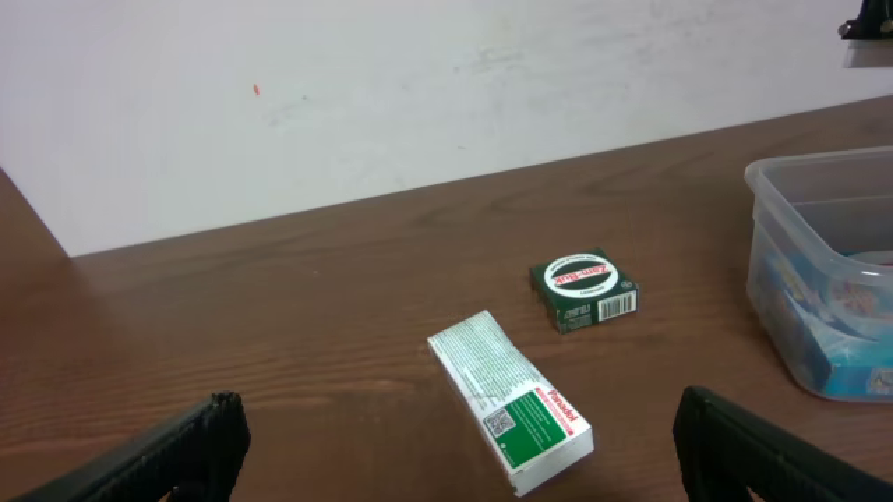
<question>Is the green Zam-Buk box at (588, 292) on the left or right of the gripper as seen in the photo?</question>
<answer>right</answer>
<question>What distance lies between the container at (819, 278) and the tips of the gripper (cm)? Digits only.</question>
<answer>24.2</answer>
<question>What's the z-distance of the green Zam-Buk box at (588, 292) from the camera (cm)? Digits only.</question>
<answer>33.5</answer>
